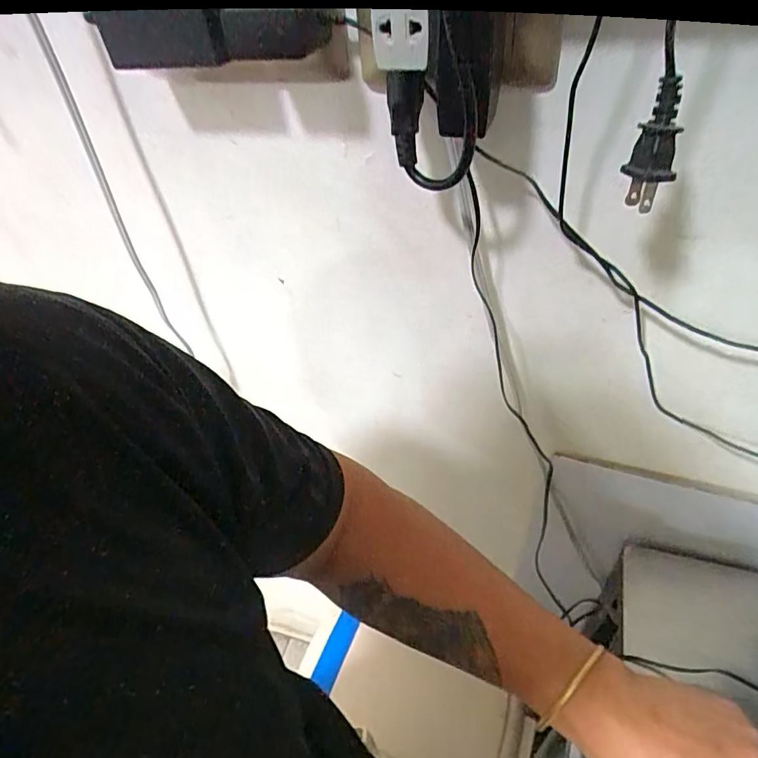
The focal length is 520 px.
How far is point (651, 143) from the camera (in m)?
0.248
